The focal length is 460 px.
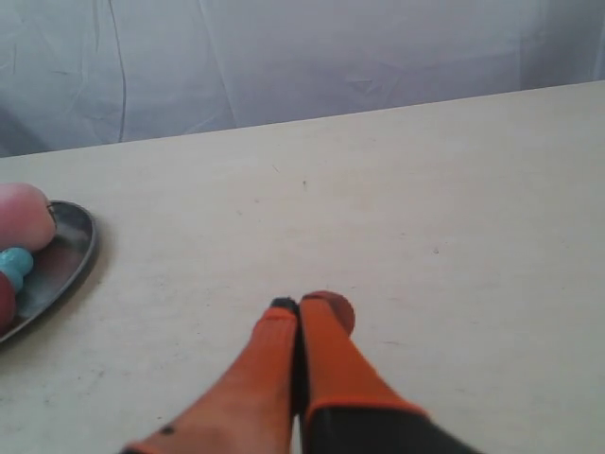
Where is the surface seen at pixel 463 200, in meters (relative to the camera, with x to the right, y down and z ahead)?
(0.161, -0.008, 0.464)

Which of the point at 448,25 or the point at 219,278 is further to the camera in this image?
the point at 448,25

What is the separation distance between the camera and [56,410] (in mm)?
342

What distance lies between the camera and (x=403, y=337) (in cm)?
34.1

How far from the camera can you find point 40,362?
385 mm

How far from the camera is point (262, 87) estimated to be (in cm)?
80.1

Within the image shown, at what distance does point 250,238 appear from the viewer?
475 millimetres

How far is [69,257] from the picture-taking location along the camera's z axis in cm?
49.9

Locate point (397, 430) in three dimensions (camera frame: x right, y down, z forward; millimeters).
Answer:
(13, 30, 65)

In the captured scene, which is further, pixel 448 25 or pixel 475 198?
pixel 448 25

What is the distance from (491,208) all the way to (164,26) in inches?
23.14

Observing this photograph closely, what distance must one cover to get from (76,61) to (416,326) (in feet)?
2.44

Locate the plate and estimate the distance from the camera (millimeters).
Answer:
(61,256), 504 millimeters

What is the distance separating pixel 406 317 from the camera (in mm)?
356

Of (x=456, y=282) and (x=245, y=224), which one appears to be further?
(x=245, y=224)

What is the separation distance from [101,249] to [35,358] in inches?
5.64

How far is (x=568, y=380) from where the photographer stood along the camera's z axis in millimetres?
292

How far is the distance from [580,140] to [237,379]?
0.55 meters
